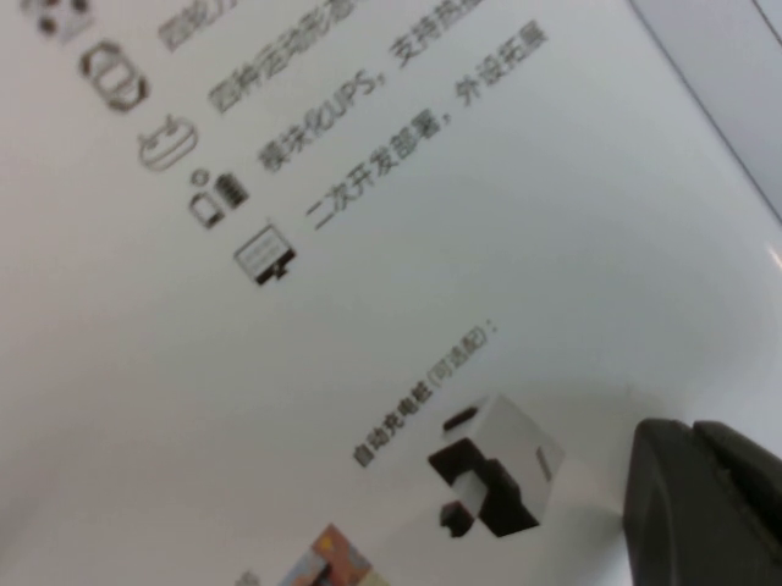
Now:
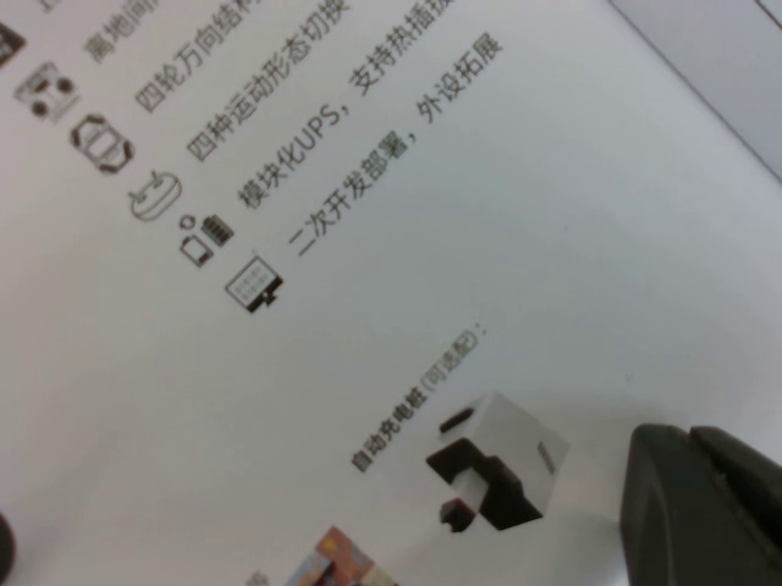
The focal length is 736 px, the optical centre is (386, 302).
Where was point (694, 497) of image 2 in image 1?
on the gripper
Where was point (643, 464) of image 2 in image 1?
on the gripper
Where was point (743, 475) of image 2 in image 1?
on the gripper
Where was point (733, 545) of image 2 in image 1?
on the gripper
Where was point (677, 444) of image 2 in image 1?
on the gripper
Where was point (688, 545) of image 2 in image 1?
on the gripper
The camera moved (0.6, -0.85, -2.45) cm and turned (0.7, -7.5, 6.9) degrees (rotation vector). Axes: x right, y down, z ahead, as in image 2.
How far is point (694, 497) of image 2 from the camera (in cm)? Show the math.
Same point in image 1: it moves with the camera, so can't triangulate
Depth by eye ≈ 8.9 cm
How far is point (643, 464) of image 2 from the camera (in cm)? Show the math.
Same point in image 1: it moves with the camera, so can't triangulate
Depth by eye ≈ 10.4 cm
